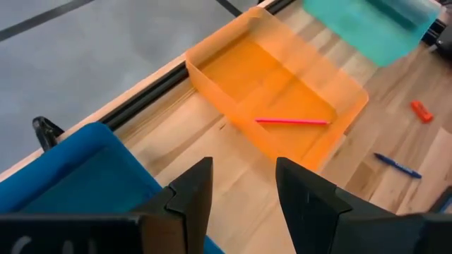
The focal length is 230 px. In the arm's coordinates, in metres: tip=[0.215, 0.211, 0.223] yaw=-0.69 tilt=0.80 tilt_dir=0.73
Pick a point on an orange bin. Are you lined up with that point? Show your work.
Orange bin: at (278, 92)
Spot straight below the gripper: (209, 213)
Error right in the picture ≈ 0.121 m
Error up in the picture ≈ 0.218 m
Picture right, in the arm's axes = (cos(yaw), sin(yaw)) = (cos(-0.69), sin(-0.69)) = (0.771, -0.637)
Picture up, in the arm's axes = (-sin(yaw), cos(yaw)) = (0.637, 0.771)
Move = error right × picture right + error up × picture up = 0.121 × (0.771, -0.637) + 0.218 × (0.637, 0.771) = (0.232, 0.091) m
Target = tip + move = (0.215, 0.211) + (0.232, 0.091) = (0.447, 0.302) m
Distance to move = √(0.232² + 0.091²) = 0.249 m
Lined up (within 0.02 m)? 0.249 ≥ 0.02, so no
